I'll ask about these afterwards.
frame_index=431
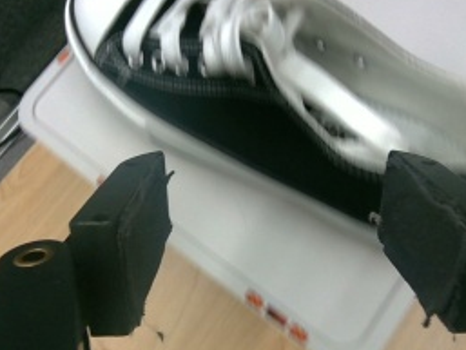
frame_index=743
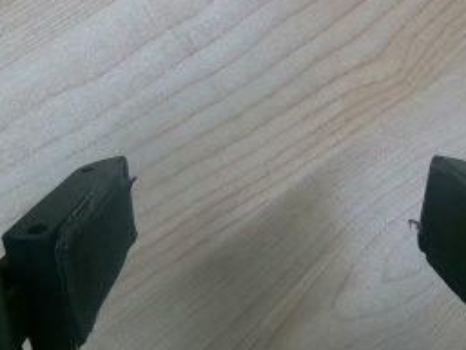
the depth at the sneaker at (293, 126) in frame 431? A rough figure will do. Approximately 18 centimeters.
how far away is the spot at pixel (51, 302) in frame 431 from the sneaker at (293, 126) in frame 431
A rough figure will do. Approximately 13 centimeters.
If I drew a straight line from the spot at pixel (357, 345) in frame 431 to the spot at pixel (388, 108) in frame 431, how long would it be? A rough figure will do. Approximately 11 centimeters.
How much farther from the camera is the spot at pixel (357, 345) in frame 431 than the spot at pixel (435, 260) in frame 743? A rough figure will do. 8 centimeters.
